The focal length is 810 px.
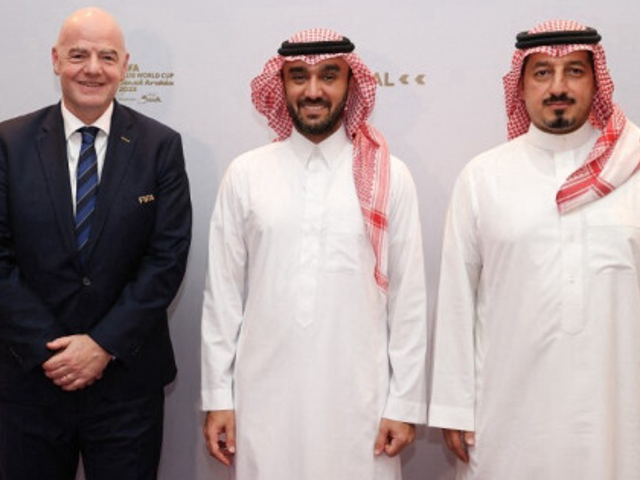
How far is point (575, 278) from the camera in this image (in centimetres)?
216

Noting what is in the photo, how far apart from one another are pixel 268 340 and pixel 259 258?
0.77 ft

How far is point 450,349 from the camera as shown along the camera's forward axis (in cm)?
226

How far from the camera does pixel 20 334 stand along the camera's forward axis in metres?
2.28

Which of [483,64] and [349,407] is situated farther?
[483,64]

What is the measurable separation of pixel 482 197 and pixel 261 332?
0.73 metres

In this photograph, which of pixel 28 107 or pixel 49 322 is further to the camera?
pixel 28 107

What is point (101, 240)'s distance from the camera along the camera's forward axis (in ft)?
7.70

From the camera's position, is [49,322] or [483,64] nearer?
[49,322]

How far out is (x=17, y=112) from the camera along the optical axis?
9.92 ft

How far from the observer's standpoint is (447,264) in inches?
90.3

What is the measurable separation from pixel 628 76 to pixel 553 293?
3.47 feet

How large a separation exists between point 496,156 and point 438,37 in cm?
70

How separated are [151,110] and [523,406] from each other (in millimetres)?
1688

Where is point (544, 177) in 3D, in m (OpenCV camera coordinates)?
(0.63, -0.18, 2.26)

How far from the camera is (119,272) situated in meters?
2.38

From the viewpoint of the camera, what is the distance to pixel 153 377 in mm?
2451

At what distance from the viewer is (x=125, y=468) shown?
238cm

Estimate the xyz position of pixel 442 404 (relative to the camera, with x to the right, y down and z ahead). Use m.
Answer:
(0.34, 0.46, 2.26)

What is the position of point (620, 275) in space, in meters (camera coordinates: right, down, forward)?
(0.80, 0.09, 2.16)

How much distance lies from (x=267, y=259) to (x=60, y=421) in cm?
78
